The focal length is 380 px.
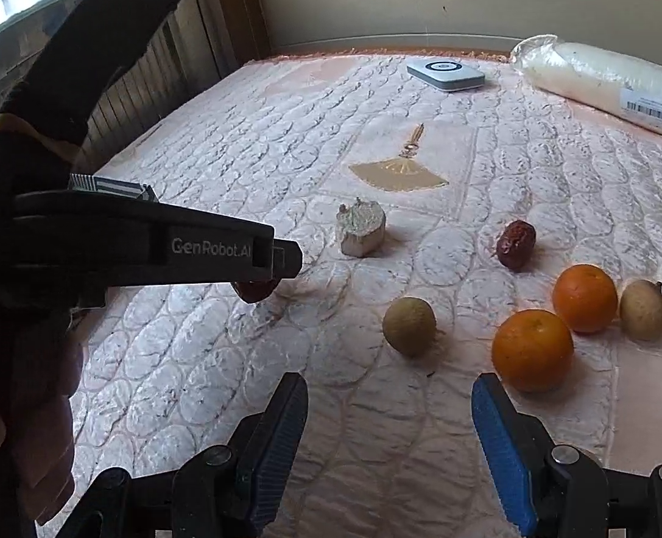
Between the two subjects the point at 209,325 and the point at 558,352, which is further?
the point at 209,325

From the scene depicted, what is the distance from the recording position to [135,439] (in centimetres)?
15.9

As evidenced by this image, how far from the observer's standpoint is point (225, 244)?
10.3 centimetres

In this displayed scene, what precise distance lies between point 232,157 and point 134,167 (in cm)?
16.5

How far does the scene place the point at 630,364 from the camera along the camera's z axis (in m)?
0.126

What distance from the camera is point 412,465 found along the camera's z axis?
12.7 cm

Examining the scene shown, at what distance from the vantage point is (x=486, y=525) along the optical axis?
0.338 feet

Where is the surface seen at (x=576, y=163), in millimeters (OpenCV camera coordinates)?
(185, -85, 236)

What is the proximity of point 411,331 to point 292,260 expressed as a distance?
0.070 metres

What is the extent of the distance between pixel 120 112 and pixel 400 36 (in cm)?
55.9

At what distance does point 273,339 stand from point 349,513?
3.64 inches

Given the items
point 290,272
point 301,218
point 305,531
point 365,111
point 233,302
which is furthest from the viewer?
point 365,111

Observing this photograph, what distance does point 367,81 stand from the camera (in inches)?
16.54

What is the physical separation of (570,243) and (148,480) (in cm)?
22.4

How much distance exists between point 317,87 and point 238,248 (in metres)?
0.395

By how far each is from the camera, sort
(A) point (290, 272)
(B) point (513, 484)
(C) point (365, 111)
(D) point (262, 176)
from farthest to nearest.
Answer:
1. (C) point (365, 111)
2. (D) point (262, 176)
3. (A) point (290, 272)
4. (B) point (513, 484)

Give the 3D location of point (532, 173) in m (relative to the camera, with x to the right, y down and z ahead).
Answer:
(0.142, -0.071, 0.235)

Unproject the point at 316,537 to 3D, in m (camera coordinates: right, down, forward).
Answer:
(-0.009, 0.100, 0.115)

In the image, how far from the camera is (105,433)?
0.539 ft

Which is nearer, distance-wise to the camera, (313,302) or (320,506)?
(320,506)

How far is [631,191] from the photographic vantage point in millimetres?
203

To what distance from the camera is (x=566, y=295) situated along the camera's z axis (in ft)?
0.465
